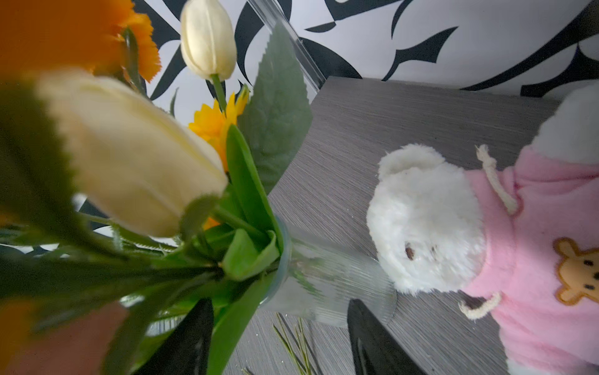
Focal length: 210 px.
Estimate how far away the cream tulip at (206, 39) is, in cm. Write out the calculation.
True span: about 3.1 cm
Edges: (181, 40), (234, 39)
Span in the image = sqrt((234 - 181)^2 + (40 - 39)^2) = 53 px
Distance from the camera = focal length * true span / span in the image = 210 * 3.1 / 53 = 12.3 cm
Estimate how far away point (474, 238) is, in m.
0.158
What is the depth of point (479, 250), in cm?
15.7
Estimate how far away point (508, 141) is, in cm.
24.2
